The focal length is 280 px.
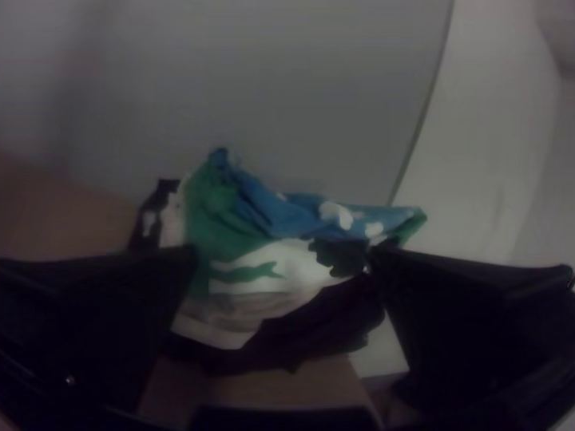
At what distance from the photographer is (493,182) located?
2.920 ft

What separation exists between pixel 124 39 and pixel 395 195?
2.918ft

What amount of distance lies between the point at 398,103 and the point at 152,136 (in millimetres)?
675

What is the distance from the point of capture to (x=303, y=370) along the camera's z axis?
0.997 ft

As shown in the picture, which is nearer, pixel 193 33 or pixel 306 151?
pixel 193 33

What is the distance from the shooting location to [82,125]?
0.54 m

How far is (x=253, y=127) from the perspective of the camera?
0.65m

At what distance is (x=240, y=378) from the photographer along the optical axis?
26.3 cm

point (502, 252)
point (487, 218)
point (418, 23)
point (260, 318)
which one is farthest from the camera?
point (502, 252)

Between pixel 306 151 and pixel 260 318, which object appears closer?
pixel 260 318

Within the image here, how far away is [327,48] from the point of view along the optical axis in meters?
0.60

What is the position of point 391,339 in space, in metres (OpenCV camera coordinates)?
(0.471, 0.582, 1.105)

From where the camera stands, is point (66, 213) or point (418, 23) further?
point (418, 23)

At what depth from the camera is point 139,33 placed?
19.21 inches

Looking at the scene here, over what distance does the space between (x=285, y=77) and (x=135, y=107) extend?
1.259ft

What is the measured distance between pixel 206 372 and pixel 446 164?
89.6 centimetres

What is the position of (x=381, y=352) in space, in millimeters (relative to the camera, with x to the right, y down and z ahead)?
(438, 661, 1134)

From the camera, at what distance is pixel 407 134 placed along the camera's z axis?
28.93 inches

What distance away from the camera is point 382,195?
2.606 feet

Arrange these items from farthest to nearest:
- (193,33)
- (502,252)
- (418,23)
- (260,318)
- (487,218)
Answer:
(502,252)
(487,218)
(418,23)
(193,33)
(260,318)

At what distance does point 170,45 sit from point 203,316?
24.14 inches

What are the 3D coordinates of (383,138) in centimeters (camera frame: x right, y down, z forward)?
(27.5, -21.4, 72.4)

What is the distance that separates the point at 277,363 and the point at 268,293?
10.9 cm
